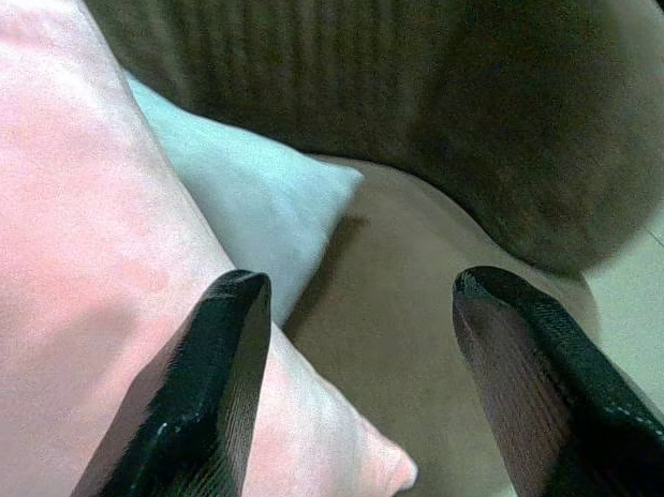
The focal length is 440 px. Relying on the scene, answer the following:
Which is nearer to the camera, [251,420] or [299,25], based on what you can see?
[251,420]

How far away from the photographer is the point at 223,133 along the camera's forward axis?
41.4 centimetres

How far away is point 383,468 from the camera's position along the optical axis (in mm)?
305

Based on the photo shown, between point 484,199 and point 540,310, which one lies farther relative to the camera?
point 484,199

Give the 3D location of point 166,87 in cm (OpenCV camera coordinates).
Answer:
(-22.1, -21.6, 58.0)

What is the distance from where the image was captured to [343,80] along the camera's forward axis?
1.981ft

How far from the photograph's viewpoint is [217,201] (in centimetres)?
35.6

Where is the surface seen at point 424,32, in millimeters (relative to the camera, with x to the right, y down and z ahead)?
(119, -279, 562)

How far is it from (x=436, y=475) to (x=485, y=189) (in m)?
0.348

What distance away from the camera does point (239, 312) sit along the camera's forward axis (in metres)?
0.076

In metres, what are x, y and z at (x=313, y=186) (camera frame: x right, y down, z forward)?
(-0.018, -0.060, 0.428)

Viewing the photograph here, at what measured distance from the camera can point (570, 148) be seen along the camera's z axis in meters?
0.473

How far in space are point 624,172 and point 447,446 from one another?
334 mm

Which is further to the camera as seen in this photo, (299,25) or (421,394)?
(299,25)

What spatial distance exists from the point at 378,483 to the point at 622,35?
497mm

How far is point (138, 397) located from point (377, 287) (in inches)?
17.10

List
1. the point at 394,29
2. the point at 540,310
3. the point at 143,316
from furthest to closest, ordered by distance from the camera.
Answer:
the point at 394,29, the point at 143,316, the point at 540,310

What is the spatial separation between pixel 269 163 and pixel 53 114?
0.810 ft

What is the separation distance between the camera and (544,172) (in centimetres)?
49.7

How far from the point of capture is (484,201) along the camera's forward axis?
0.578m

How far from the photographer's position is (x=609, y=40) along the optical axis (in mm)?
460

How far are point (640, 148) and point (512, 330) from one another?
487mm

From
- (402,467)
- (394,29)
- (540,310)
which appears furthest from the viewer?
(394,29)
